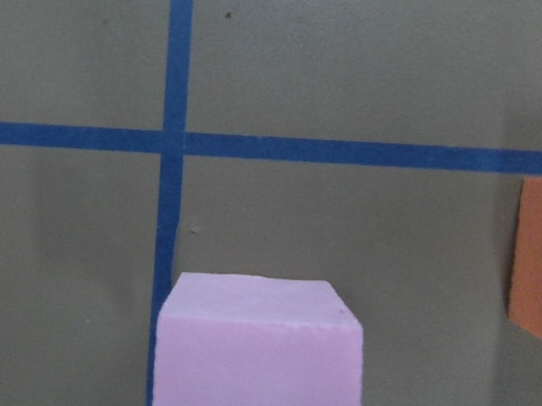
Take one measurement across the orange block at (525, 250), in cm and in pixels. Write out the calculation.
True size ≈ 6.1 cm
Edge pixels: (525, 178), (525, 329)
Size in the image = 329 − 178 = 151 px
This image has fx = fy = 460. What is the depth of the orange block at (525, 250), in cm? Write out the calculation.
Depth = focal length × true size ÷ size in the image = 460 × 6.1 ÷ 151 = 18.6 cm
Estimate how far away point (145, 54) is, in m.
0.20
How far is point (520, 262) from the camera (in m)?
0.19
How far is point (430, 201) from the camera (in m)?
0.20
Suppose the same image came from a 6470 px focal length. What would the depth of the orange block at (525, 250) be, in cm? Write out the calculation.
Depth = focal length × true size ÷ size in the image = 6470 × 6.1 ÷ 151 = 261.4 cm
